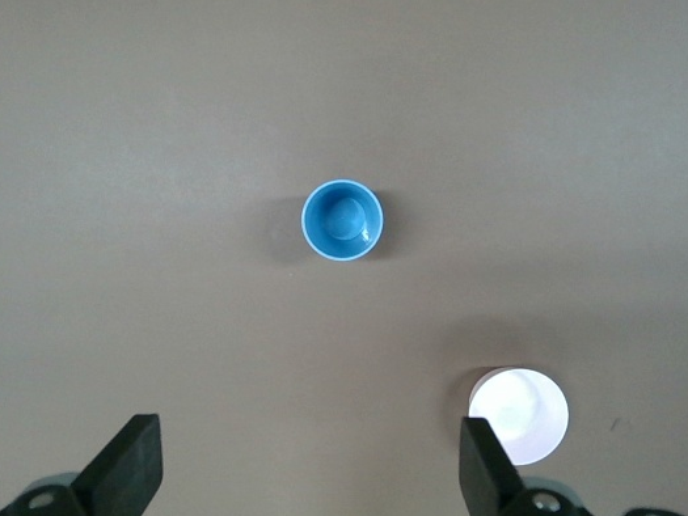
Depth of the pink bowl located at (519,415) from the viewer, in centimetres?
62.8 centimetres
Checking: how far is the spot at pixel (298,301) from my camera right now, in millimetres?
629 millimetres
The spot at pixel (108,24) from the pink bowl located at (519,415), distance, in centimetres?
69.0 centimetres
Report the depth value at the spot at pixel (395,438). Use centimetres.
64.3 centimetres
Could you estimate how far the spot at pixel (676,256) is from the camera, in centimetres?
62.2 centimetres
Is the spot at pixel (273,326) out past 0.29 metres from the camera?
Yes
